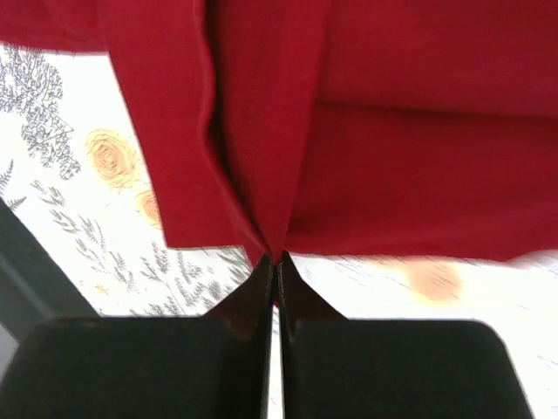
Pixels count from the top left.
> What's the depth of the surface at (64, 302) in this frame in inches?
Close to 11.1 inches.
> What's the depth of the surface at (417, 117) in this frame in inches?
Close to 5.8 inches.
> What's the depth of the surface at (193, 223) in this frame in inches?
Close to 7.8 inches.
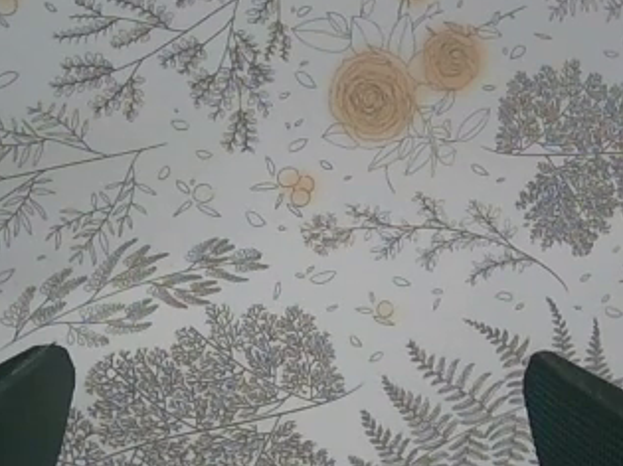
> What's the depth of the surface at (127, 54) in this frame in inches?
Close to 12.3 inches.
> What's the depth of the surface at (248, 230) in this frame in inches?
Close to 12.8 inches.
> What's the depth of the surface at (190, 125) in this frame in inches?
Close to 12.5 inches.
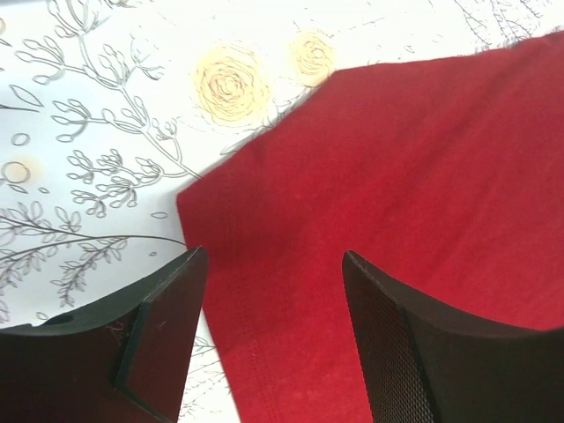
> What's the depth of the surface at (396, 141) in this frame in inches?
Close to 7.4 inches.
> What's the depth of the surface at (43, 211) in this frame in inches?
Close to 5.8 inches.
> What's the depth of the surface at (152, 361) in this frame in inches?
Close to 3.5 inches.
